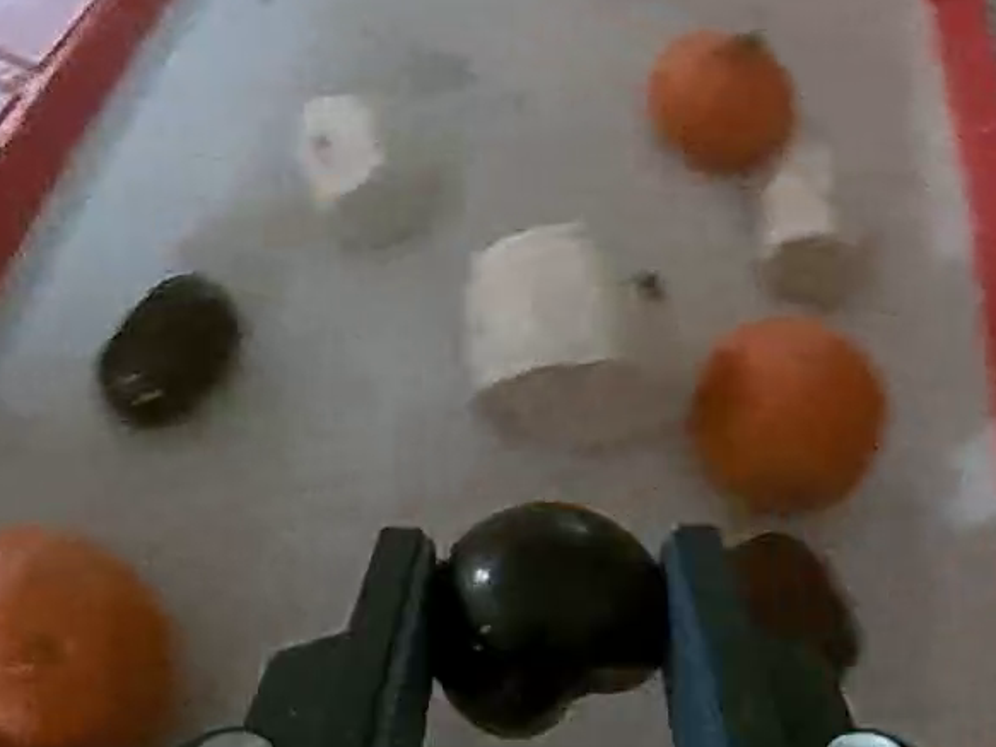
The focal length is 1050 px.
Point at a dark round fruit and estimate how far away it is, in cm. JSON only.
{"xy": [549, 614], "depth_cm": 10.8}
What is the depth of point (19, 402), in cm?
16.0
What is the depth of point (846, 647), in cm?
16.8
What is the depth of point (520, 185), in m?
0.22
